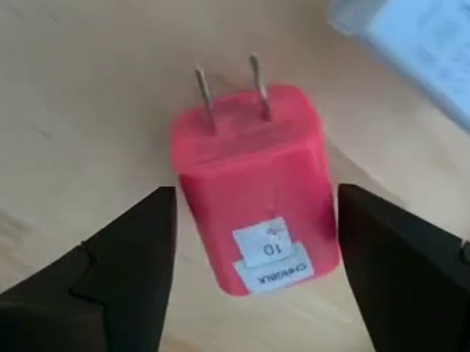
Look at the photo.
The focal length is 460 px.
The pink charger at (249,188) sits 1.2 cm from the gripper's fingertips.
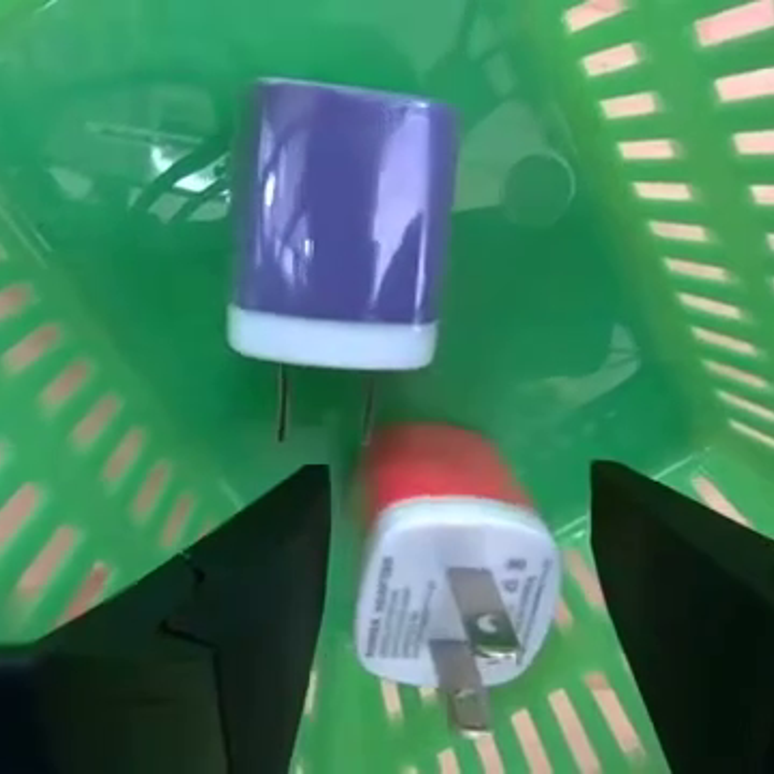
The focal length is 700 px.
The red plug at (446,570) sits 1.3 cm from the gripper's fingertips.
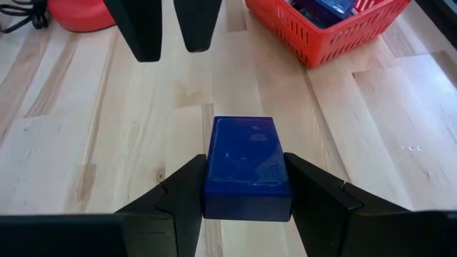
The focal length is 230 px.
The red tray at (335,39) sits 14.8 cm from the gripper's fingertips.
